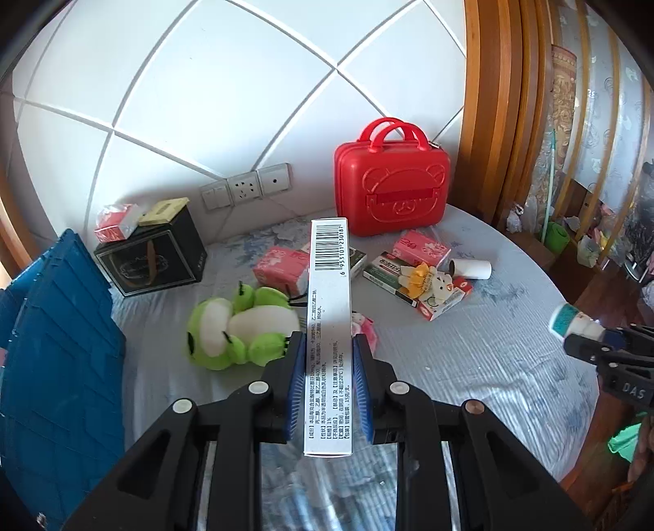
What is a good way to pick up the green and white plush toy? Squeeze its soft body gently
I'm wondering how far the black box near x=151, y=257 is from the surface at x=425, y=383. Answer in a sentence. My estimate is 25.3 inches.
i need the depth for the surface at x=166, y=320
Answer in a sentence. It's 19.7 inches away.
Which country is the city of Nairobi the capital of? Nairobi is the capital of Kenya.
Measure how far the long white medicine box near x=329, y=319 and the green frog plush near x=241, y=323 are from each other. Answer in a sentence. The distance is about 12.0 inches.
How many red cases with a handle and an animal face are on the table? One
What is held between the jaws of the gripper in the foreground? A long white box
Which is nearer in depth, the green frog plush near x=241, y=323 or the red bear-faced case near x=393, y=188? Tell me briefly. The green frog plush, I think.
